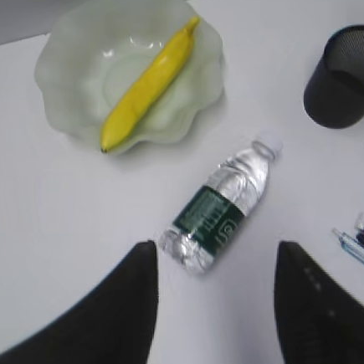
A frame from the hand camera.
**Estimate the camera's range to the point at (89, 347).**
7cm

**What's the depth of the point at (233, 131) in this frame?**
50cm

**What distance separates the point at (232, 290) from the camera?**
45cm

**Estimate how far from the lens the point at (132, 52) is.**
53cm

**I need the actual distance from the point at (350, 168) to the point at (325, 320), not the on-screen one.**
44cm

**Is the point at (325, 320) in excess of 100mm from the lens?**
nope

